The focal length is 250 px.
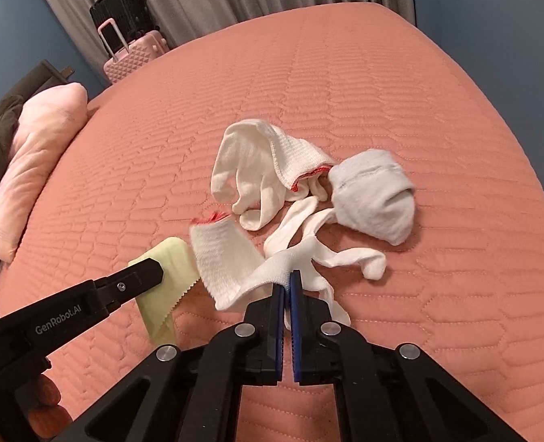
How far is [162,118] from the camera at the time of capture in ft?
1.422

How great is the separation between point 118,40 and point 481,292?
6.310ft

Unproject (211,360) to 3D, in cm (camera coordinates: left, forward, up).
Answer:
(1.8, 6.2, -3.9)

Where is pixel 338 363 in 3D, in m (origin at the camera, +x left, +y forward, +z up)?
(-0.019, 0.063, -0.042)

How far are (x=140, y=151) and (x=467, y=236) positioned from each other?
46.7 cm

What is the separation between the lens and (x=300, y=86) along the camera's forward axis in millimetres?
328

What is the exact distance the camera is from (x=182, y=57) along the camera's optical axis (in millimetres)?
743

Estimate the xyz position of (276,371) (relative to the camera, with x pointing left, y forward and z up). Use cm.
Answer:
(-0.1, 6.4, -4.4)

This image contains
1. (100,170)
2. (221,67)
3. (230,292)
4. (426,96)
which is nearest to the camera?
(230,292)

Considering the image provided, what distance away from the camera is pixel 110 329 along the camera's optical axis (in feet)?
0.686

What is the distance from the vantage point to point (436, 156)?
0.192 metres

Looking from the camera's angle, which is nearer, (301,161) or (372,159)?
(372,159)

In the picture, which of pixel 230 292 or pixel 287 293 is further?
pixel 230 292

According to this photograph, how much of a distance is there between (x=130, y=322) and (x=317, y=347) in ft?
0.704

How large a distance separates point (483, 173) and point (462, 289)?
119 mm

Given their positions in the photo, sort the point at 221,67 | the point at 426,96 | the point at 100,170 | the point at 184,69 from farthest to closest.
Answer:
the point at 184,69
the point at 221,67
the point at 100,170
the point at 426,96

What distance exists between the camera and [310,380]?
0.063 meters

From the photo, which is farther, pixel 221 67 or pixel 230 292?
pixel 221 67

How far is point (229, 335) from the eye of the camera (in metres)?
0.074

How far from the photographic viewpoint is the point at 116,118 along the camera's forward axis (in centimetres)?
59.7

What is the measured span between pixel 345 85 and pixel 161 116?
353mm

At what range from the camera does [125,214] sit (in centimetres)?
30.0

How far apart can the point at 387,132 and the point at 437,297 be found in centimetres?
16.9
